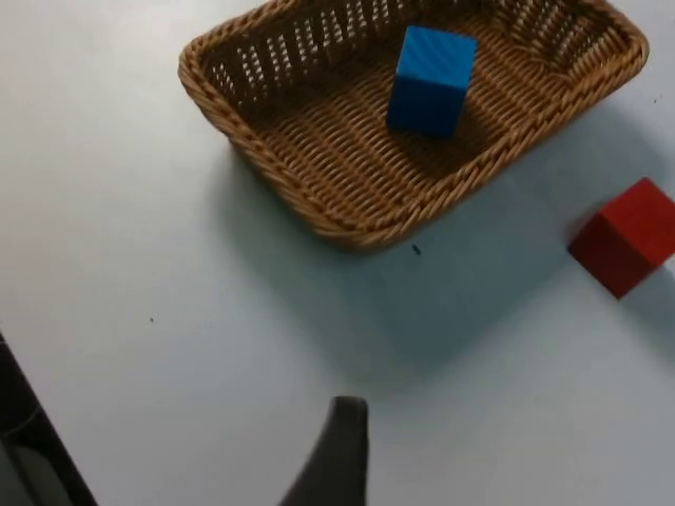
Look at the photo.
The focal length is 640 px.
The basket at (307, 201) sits 37.3 cm from the camera.
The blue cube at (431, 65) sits 43.7 cm from the camera.
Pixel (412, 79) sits 43.3 cm from the camera.
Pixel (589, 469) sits 38.2 cm from the camera.
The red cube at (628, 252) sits 40.6 cm from the camera.
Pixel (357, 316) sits 41.7 cm from the camera.
